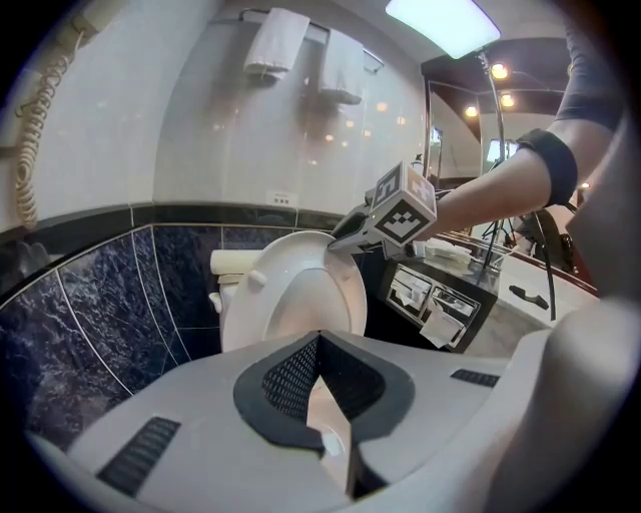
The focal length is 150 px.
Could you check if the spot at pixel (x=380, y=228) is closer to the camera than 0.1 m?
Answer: No
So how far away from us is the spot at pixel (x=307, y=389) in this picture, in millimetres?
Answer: The depth is 84 mm.
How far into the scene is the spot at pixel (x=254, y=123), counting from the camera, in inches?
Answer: Maybe 13.8 in.
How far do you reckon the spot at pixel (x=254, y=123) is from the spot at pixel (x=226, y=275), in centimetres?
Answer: Around 45.6 cm.
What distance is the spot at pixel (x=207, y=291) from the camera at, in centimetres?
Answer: I'd estimate 45.6 cm.
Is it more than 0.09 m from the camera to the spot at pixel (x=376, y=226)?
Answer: Yes
